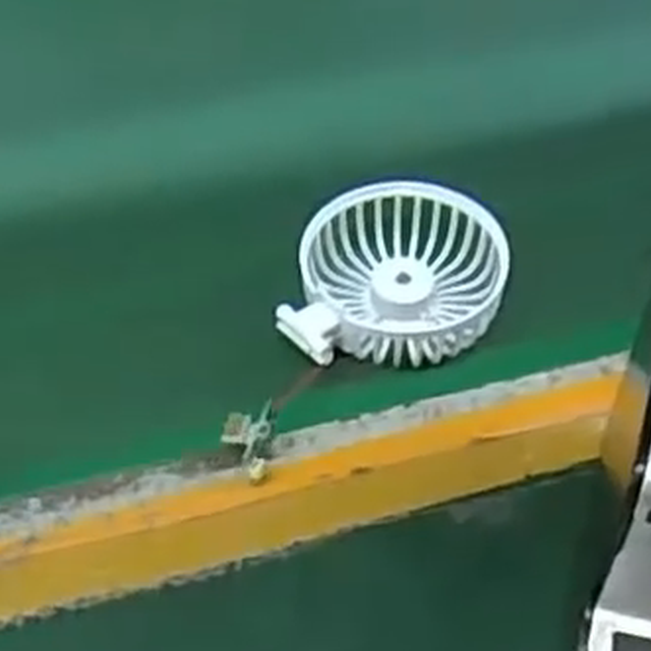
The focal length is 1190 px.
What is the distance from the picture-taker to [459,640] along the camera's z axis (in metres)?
0.424

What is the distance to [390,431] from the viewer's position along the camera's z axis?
1.595 feet

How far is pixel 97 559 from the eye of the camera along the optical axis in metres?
0.447

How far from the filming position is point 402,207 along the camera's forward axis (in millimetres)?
539

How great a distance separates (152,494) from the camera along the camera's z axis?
470 millimetres

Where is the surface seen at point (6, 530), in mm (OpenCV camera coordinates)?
(-124, 80, 458)

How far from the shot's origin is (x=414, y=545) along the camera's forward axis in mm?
452

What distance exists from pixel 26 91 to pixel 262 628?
449mm

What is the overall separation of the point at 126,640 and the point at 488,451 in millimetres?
160

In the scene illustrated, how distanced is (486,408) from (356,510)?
0.073 meters

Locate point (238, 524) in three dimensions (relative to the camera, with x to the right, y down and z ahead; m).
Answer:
(-0.034, 0.077, 0.457)

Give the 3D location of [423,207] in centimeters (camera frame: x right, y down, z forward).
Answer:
(4.4, -5.1, 53.8)

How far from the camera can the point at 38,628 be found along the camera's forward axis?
0.429 meters

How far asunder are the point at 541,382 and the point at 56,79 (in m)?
0.414

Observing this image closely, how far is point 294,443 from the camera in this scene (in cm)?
48.4

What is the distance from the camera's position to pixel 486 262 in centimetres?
52.7
